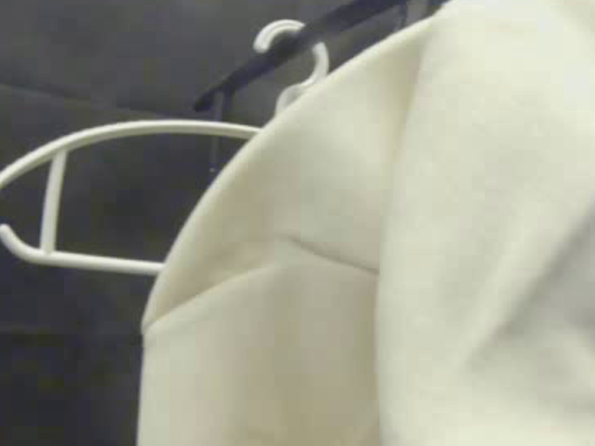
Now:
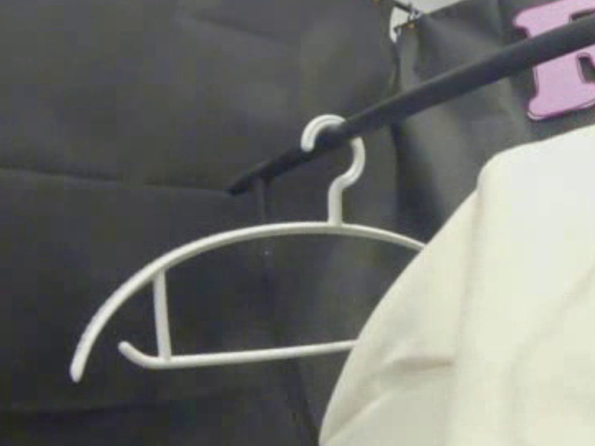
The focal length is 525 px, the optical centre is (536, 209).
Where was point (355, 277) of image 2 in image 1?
hidden
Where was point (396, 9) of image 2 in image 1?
out of view
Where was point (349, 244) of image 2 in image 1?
hidden
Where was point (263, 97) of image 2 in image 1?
hidden
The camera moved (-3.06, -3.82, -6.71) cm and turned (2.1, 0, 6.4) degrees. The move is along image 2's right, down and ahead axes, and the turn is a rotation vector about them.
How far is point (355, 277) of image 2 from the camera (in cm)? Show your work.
Match in image 1: hidden, so can't triangulate
Depth ≈ 110.9 cm
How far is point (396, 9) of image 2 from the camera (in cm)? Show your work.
Match in image 1: out of view, so can't triangulate
Depth ≈ 154.9 cm
